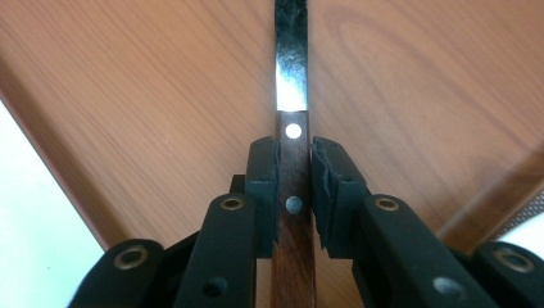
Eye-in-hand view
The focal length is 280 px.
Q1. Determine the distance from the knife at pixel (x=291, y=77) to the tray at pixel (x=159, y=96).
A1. 66 millimetres

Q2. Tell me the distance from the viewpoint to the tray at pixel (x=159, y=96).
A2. 129 millimetres

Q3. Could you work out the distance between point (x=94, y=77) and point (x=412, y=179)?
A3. 153 millimetres

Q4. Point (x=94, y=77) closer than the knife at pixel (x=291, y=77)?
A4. No

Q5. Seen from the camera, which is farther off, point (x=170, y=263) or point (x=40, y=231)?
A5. Point (x=40, y=231)

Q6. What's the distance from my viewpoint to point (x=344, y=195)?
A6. 74 millimetres

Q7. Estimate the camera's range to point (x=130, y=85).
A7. 130 millimetres

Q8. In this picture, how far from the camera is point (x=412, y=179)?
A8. 120 millimetres

